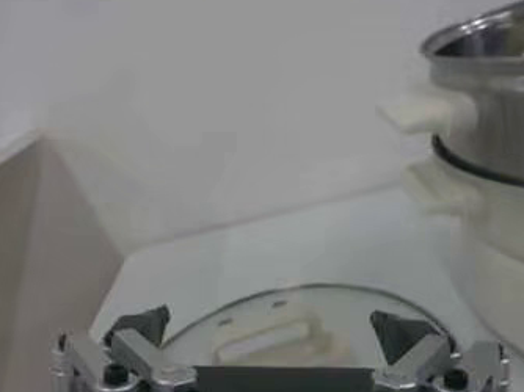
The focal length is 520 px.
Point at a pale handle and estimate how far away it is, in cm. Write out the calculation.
Position in the image: (443, 196)
Opposite edges: (427, 214), (452, 176)
Size in the image = sqrt((452 - 427)^2 + (214 - 176)^2) = 45 px
Physical size: about 3.2 cm
Distance from the camera = focal length * physical size / size in the image = 520 * 3.2 / 45 = 37.0 cm
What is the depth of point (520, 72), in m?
0.271
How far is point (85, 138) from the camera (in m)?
0.699
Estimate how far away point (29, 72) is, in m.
0.672
